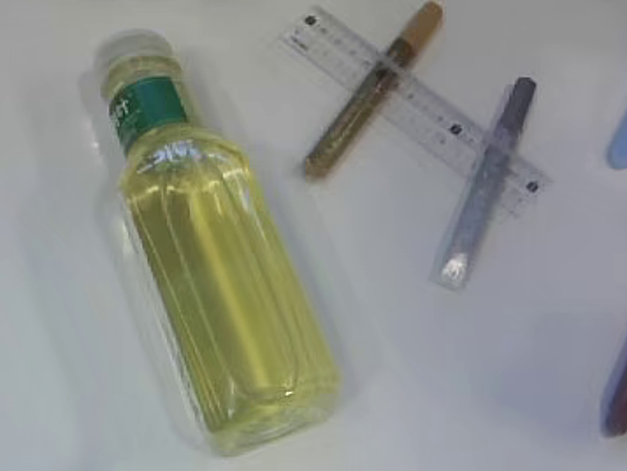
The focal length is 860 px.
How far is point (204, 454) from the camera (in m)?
0.392
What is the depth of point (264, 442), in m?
0.389
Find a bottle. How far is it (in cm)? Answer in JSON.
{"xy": [253, 355], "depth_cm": 35.2}
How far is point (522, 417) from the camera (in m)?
0.410
